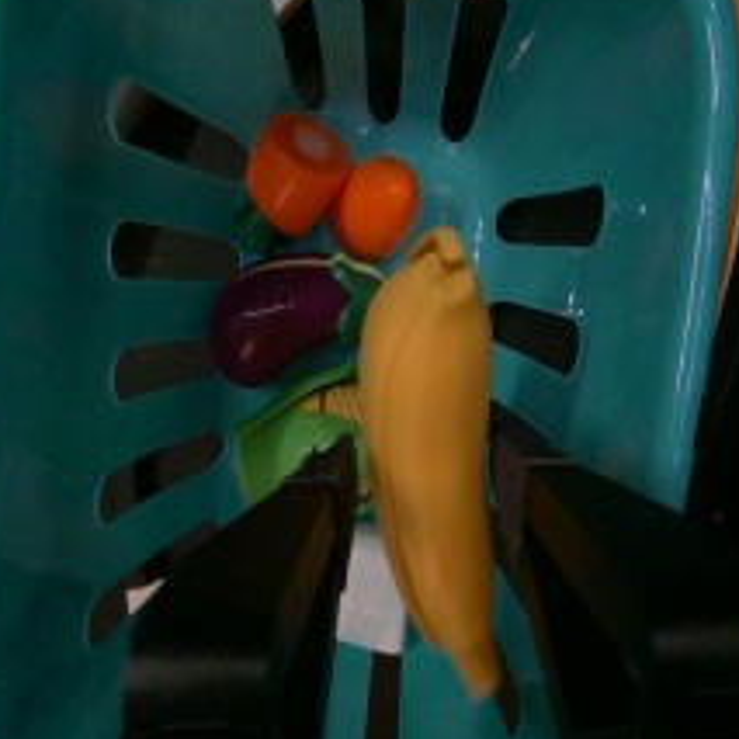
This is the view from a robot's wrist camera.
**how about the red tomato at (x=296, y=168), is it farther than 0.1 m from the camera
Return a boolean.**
true

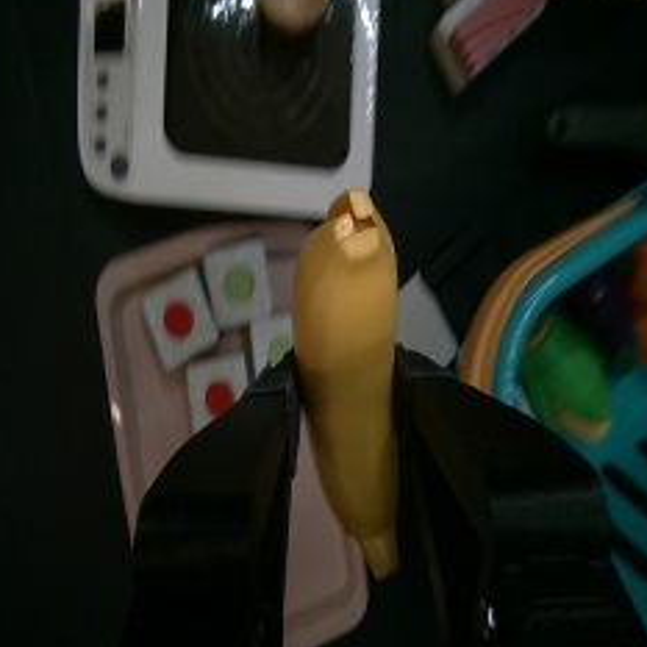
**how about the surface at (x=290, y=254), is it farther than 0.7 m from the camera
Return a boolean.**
false

